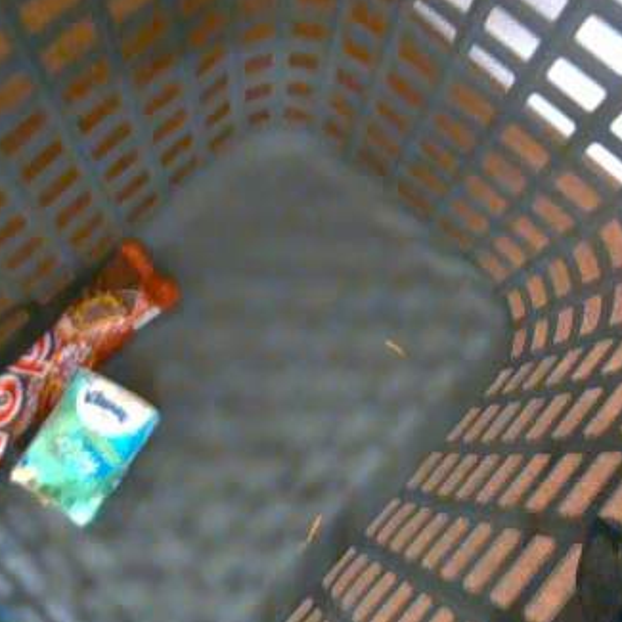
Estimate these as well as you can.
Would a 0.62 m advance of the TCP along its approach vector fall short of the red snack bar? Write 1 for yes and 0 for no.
0
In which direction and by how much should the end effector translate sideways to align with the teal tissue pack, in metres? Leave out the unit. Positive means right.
-0.106
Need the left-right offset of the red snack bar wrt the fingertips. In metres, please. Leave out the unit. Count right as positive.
-0.137
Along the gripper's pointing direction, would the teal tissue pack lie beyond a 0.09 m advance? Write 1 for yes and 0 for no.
1
